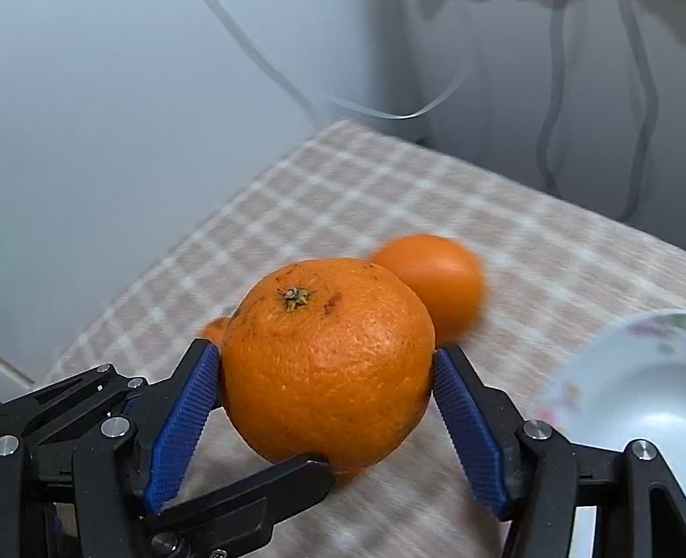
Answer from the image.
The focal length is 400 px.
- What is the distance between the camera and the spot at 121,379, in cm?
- about 14.7 centimeters
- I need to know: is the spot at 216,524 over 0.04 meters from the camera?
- yes
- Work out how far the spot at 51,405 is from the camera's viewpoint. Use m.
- about 0.127 meters
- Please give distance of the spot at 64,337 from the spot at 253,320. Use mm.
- about 343 millimeters
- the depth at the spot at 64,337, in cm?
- about 33.3 centimeters
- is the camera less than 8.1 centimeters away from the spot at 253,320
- no
